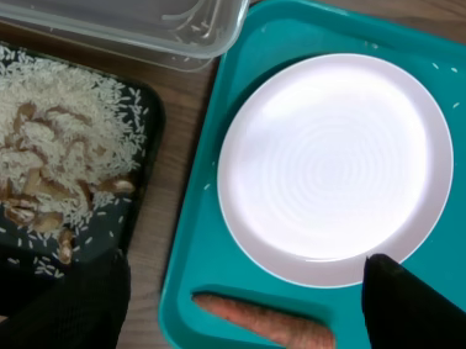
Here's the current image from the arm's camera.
The gripper is, relative to the pale round plate @ <335, 176> in this image, on the left.
Decreasing the gripper's distance from the carrot requires a lateral move to the right.
